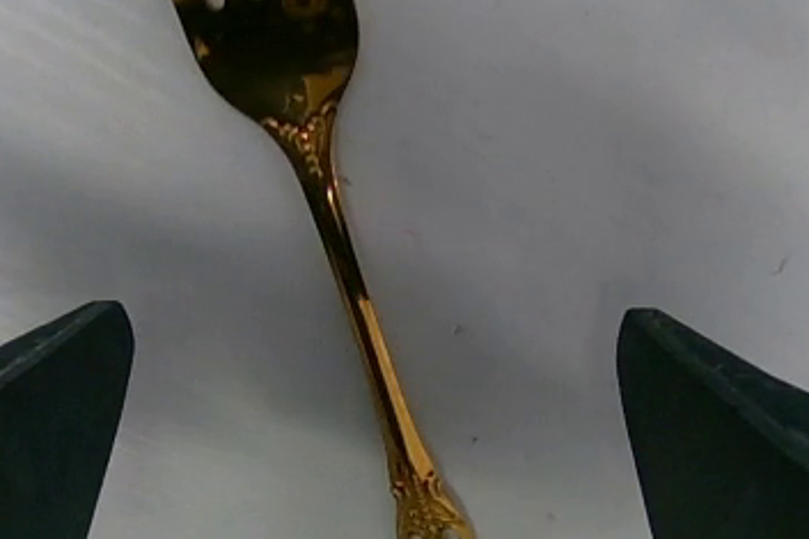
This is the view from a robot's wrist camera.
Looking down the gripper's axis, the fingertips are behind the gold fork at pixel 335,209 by 1.6 centimetres.
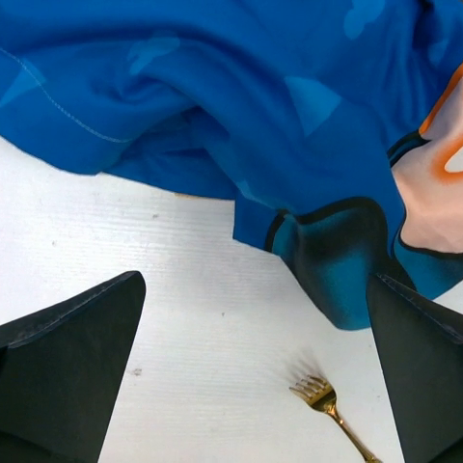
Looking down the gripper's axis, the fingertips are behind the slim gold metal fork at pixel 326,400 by 1.6 centimetres.
